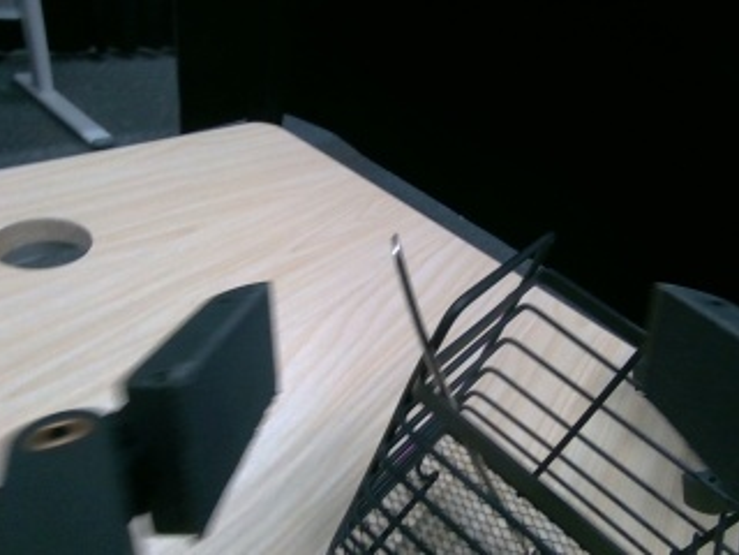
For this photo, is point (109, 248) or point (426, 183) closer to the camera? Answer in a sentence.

Point (109, 248) is nearer the lens.

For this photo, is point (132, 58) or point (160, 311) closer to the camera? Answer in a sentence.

Point (160, 311) is nearer the lens.

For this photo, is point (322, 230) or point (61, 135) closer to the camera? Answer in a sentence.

Point (322, 230) is nearer the lens.

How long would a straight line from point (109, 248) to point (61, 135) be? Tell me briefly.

approx 1.600 m

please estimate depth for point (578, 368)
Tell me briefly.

0.334 m or so.

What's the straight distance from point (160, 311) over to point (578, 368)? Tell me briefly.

Around 0.267 m, point to point.

